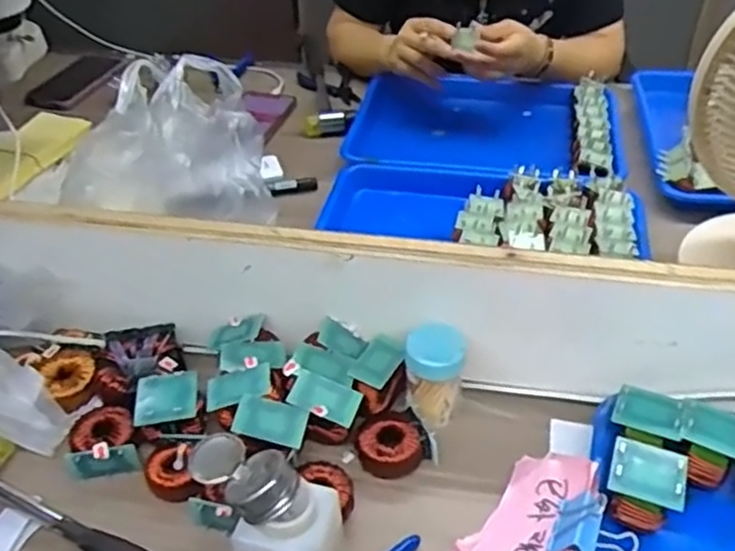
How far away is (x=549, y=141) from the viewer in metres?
0.980

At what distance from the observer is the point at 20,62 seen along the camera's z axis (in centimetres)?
72.4

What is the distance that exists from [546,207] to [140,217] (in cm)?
40.1

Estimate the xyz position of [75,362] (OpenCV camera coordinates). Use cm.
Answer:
(-24.8, 7.4, 61.4)

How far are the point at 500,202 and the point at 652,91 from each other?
39.3cm

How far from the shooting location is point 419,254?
53.8 centimetres

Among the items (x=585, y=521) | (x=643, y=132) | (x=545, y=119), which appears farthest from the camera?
(x=545, y=119)

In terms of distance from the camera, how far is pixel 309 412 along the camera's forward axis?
0.531 metres

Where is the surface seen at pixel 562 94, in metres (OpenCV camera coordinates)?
(0.277, -0.257, 1.027)

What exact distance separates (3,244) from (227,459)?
1.096ft

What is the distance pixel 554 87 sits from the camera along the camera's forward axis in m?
1.029

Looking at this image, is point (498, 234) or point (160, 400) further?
point (498, 234)

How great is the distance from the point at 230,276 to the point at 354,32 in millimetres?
680

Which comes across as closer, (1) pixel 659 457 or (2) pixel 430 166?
(1) pixel 659 457

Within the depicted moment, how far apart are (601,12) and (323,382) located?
0.810m

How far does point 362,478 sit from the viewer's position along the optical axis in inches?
21.17

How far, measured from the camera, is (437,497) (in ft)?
1.765

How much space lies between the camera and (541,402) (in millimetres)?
585

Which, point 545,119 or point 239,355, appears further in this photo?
point 545,119

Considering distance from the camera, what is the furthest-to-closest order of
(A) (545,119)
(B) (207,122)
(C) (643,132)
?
(A) (545,119), (C) (643,132), (B) (207,122)

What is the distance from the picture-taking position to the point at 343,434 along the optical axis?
1.812 feet

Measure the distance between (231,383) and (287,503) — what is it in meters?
0.159

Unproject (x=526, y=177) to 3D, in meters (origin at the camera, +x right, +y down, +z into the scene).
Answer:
(0.172, -0.107, 0.784)
